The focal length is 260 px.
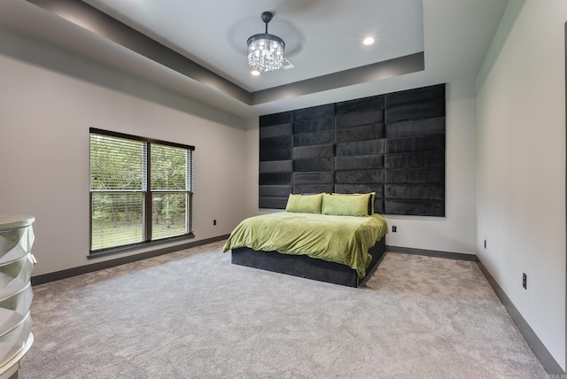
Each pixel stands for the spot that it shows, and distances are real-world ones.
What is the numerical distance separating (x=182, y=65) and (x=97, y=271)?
296 centimetres

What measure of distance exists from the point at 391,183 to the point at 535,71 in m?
2.75

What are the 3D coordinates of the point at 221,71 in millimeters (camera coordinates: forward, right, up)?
(4102, -984, 1863)

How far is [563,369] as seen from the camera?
135cm

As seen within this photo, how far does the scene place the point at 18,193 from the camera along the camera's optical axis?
2.70 m

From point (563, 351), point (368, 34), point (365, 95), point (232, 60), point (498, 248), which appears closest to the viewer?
point (563, 351)

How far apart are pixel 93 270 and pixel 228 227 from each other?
100 inches

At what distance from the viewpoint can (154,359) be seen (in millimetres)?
1620

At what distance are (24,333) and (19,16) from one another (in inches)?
115

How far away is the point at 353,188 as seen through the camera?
470 centimetres

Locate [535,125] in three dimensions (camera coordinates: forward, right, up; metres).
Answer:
(1.74, 1.68, 0.43)

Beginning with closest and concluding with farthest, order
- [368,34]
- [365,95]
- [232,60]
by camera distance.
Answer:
[368,34] < [232,60] < [365,95]

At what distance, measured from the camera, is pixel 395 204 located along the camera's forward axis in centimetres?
435

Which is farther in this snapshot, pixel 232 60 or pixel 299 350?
pixel 232 60

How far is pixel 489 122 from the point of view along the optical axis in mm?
3014

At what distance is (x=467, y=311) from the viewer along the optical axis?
2236 mm

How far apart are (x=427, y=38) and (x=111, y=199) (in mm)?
4360

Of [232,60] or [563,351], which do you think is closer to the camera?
[563,351]

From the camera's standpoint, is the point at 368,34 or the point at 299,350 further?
the point at 368,34

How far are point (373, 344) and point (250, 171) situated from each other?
15.3 feet

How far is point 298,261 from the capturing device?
3.17 m

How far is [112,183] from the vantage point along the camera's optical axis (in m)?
3.56

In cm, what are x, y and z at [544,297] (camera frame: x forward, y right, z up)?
(159, 160, -66)
